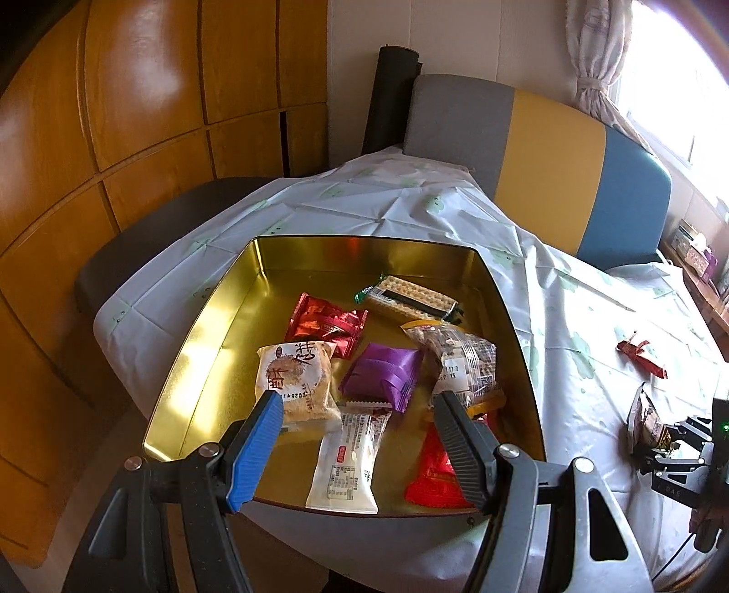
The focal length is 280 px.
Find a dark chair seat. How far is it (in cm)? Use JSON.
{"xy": [151, 247], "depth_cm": 42.5}
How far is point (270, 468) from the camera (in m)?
0.186
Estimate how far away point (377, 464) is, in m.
0.189
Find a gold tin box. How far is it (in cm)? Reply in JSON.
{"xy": [214, 329], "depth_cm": 25.1}
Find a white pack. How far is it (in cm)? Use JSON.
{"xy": [349, 461], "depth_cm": 17.3}
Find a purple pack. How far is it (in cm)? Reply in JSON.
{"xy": [383, 374], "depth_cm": 20.4}
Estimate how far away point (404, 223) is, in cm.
43.6
